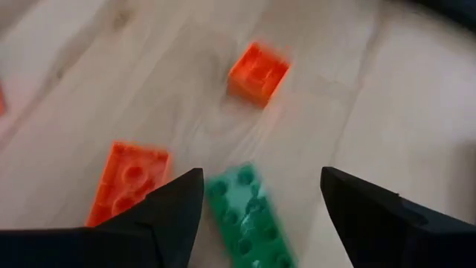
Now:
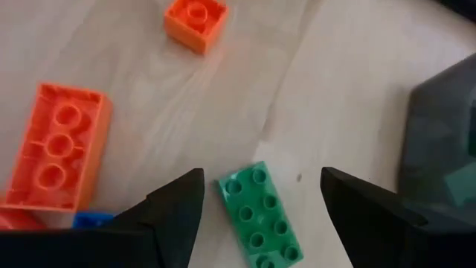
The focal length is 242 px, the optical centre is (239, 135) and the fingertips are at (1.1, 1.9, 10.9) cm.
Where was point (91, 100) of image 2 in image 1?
[157, 159]
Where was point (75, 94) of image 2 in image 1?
[143, 153]
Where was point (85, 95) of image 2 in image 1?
[153, 155]
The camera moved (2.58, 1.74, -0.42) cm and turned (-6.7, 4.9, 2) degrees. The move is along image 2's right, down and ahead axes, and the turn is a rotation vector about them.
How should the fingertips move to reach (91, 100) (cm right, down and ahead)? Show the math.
Same point in image 1: (157, 159)
Lens distortion: small
With the camera's turn undone = (157, 159) rotated by (6.7, -4.9, -2) degrees = (134, 134)
Shift in x = 134 - 91 = 43 px
Pixels from centre = 134 - 239 = -105 px
Depth = (focal length × move right - pixels from centre × move ahead) / shift = (242 × 2.58 - (-105) × (-0.42)) / 43 = (624.36 - 44.1) / 43 = 580.26 / 43 = 13.5 cm
Right of the camera ≈ -8.4 cm
Down from the camera ≈ -2.0 cm
Offset = (right, down, depth) - fingertips = (-8.4, -2.0, 13.5) - (1.1, 1.9, 10.9) = (-9.5, -3.9, 2.6) cm
Between the fingers? no
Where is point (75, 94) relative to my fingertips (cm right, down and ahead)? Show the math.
Same point in image 1: (143, 153)
Lens distortion: small
With the camera's turn undone = (143, 153) rotated by (6.7, -4.9, -2) degrees = (119, 129)
Shift in x = 119 - 75 = 44 px
Pixels from centre = 119 - 239 = -120 px
Depth = (focal length × move right - pixels from centre × move ahead) / shift = (242 × 2.58 - (-120) × (-0.42)) / 44 = (624.36 - 50.4) / 44 = 573.96 / 44 = 13.0 cm
Right of the camera = (x - centre x) × depth / focal length = (75 - 239) × 13.0 / 242 = -8.8 cm
Down from the camera = (y - centre y) × depth / focal length = (94 - 135) × 13.0 / 242 = -2.2 cm
Offset = (right, down, depth) - fingertips = (-8.8, -2.2, 13.0) - (1.1, 1.9, 10.9) = (-9.9, -4.1, 2.1) cm
Between the fingers? no
